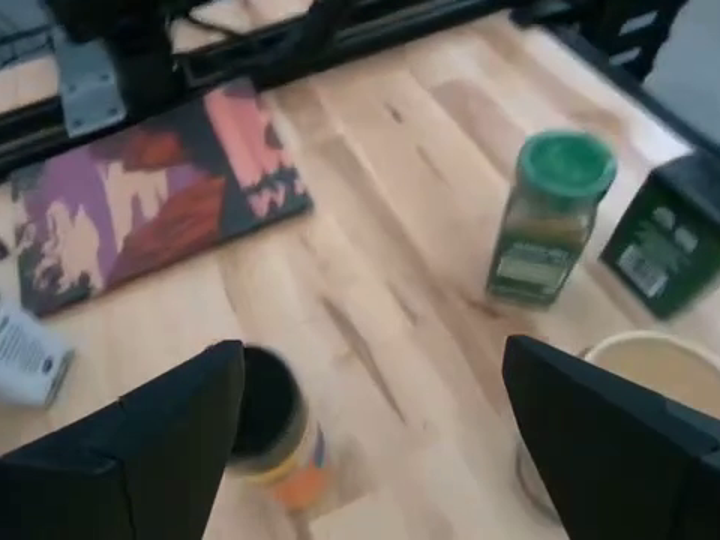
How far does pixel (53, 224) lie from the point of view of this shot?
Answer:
361mm
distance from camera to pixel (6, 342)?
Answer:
250mm
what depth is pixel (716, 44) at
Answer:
1639mm
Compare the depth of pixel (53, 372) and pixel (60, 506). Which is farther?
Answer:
Pixel (53, 372)
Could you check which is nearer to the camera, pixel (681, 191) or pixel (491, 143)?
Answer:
Pixel (681, 191)
